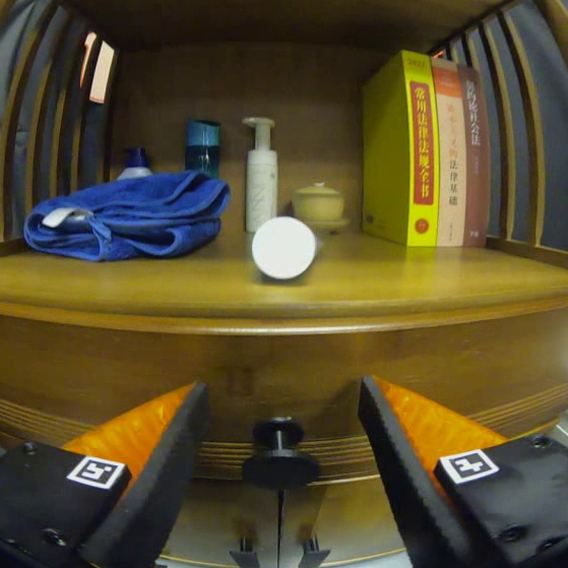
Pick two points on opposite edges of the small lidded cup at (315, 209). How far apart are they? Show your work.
Physical size ≈ 7.2 cm
Opposite edges: (294, 214), (345, 203)
Size in the image = sqrt((345 - 294)^2 + (214 - 203)^2) = 52 px
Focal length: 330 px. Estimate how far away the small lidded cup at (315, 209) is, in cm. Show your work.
Depth = focal length * physical size / size in the image = 330 * 7.2 / 52 = 45.7 cm
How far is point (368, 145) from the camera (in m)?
0.48
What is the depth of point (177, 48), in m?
0.45
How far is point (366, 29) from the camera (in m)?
0.40
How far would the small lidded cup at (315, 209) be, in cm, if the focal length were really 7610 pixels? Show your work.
Depth = focal length * physical size / size in the image = 7610 * 7.2 / 52 = 1053.7 cm
